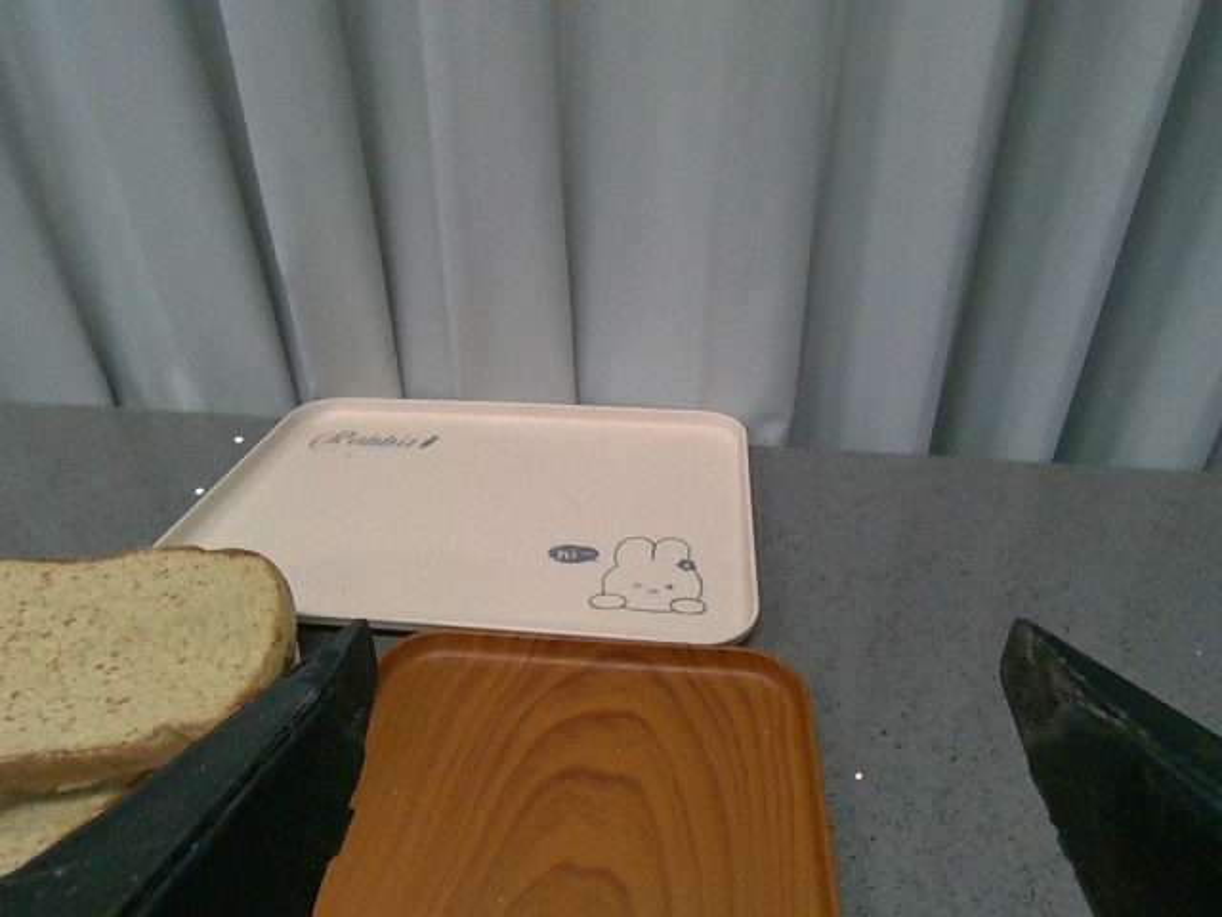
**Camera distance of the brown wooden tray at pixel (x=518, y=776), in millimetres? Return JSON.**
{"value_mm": 350}

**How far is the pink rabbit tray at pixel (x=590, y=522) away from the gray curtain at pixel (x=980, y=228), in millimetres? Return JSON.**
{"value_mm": 352}

